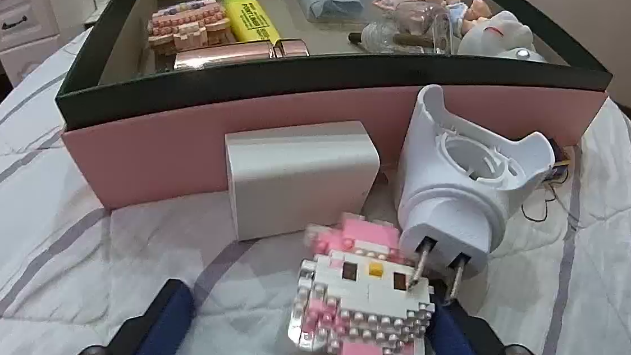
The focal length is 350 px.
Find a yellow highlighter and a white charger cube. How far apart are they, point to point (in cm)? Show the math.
Yellow highlighter: at (249, 22), depth: about 20.2 cm
White charger cube: at (296, 177), depth: about 10.9 cm
Offset in the image plane: about 10.9 cm
Depth offset = 20.2 - 10.9 = 9.3 cm
Straight-line distance = sqrt(offset in the image plane^2 + depth offset^2) = sqrt(10.9^2 + 9.3^2) = 14.3 cm
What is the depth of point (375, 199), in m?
0.143
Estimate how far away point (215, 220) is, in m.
0.131
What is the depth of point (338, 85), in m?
0.112
